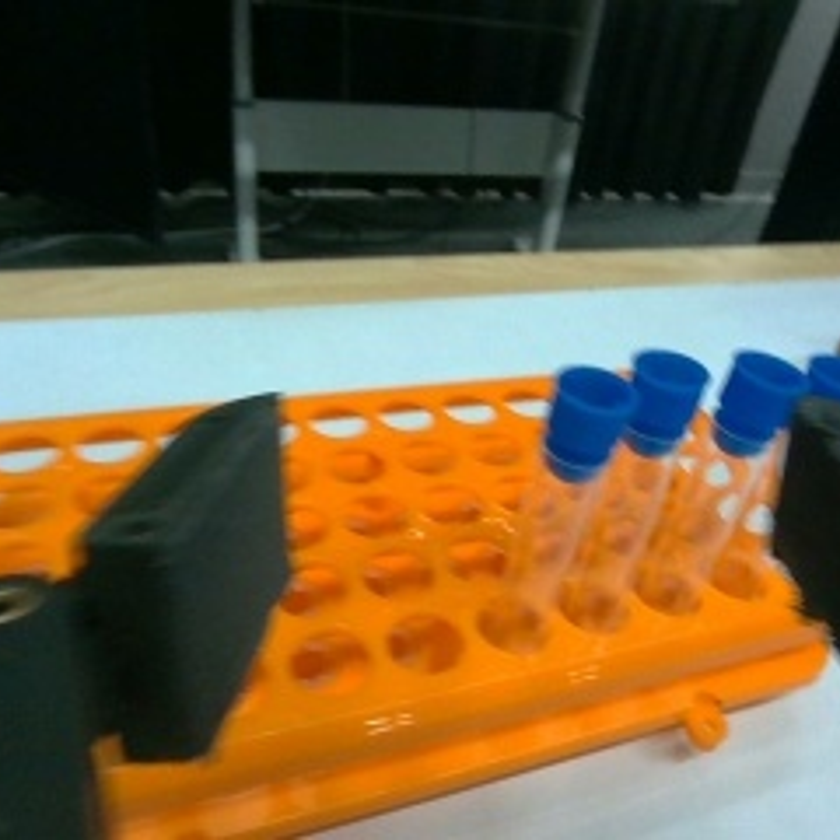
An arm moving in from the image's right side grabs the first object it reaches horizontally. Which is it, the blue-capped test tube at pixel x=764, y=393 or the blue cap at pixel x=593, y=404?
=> the blue-capped test tube
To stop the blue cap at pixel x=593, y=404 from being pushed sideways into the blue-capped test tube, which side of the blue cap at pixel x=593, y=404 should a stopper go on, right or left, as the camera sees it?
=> right
